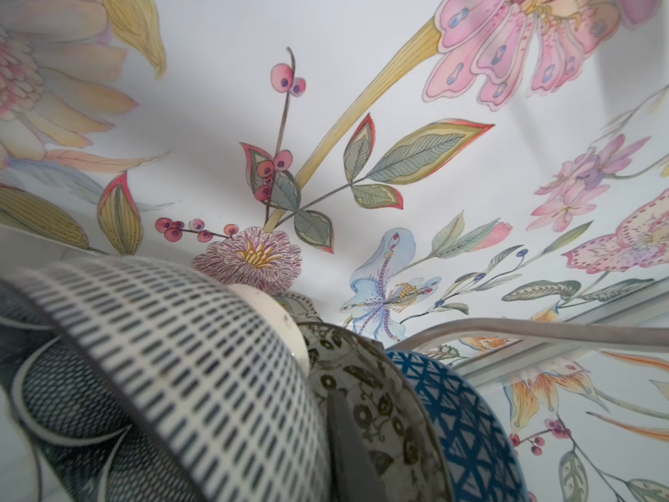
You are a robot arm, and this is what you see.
[INFO] the blue-triangle bowl near column 464, row 425 offset left or right of the jaws: 82 mm right
[INFO] the leaf-patterned bowl near column 383, row 401 lateral side vs the fingertips: Right
[INFO] forward reach from the gripper tips to the leaf-patterned bowl near column 383, row 401: 34 mm
[INFO] the blue-triangle bowl near column 464, row 425 ahead of fingertips along the tool axis: 36 mm
